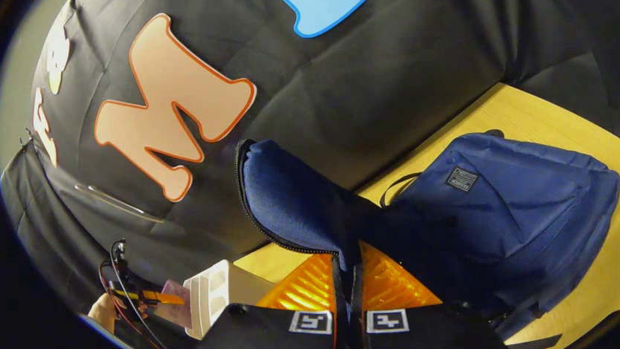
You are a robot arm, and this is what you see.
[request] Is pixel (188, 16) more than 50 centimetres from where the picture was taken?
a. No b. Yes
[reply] a
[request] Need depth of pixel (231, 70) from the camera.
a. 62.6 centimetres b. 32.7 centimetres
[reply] b
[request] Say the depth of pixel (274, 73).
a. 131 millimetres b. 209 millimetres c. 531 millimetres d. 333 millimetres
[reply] d
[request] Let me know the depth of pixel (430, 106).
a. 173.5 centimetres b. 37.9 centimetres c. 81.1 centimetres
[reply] b
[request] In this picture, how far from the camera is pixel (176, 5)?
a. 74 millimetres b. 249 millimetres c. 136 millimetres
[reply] b
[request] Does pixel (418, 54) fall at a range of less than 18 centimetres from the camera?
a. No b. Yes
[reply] a
